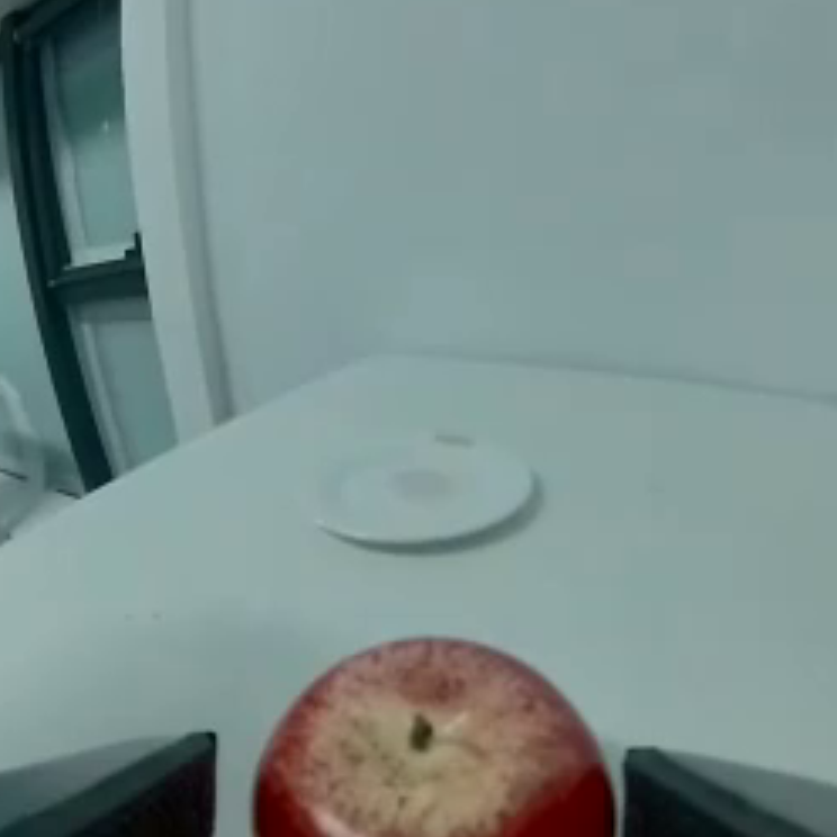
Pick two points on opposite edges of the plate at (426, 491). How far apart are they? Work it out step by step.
Real size ≈ 13.8 cm
Opposite edges: (318, 491), (531, 491)
Size in pixels = 531 − 318 = 213 px
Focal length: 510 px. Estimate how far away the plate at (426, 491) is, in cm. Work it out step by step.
Depth = focal length × real size / size in pixels = 510 × 13.8 / 213 = 33.0 cm
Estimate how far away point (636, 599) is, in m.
0.232
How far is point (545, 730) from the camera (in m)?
0.084
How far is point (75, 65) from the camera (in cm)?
105.1
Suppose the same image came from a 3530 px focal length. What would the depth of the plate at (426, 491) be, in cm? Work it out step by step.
Depth = focal length × real size / size in pixels = 3530 × 13.8 / 213 = 228.7 cm
